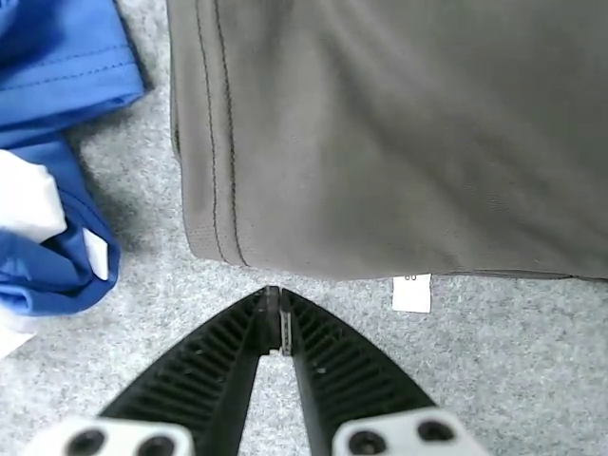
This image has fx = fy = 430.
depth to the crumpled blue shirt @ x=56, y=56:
6 inches
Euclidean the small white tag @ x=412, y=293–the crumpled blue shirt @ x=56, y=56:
6 inches
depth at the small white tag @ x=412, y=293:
7 inches
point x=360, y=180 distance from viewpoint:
6 inches
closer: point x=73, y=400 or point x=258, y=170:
Point x=258, y=170
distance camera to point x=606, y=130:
6 inches
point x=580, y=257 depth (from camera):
7 inches
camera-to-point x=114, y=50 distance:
6 inches
